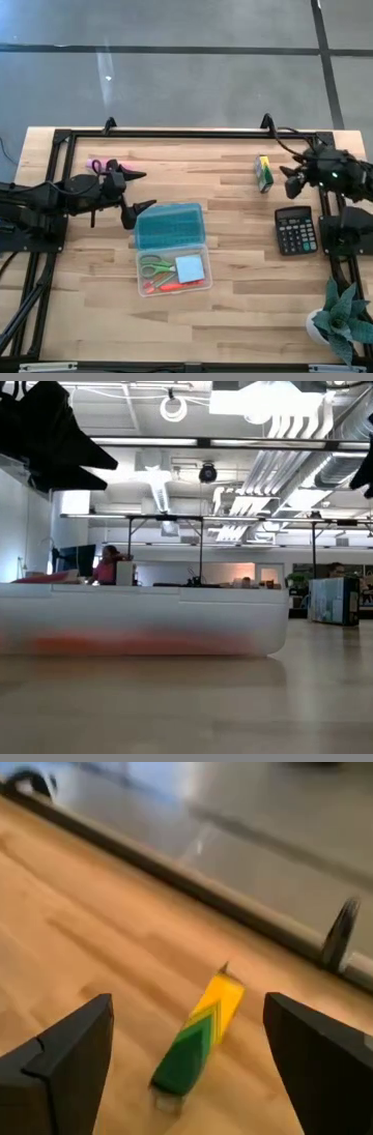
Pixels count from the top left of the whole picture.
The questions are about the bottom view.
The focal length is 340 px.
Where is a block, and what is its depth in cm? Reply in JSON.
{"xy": [197, 1033], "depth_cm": 25.5}
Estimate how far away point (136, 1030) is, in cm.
33.5
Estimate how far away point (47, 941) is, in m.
0.404
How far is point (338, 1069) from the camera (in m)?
0.070
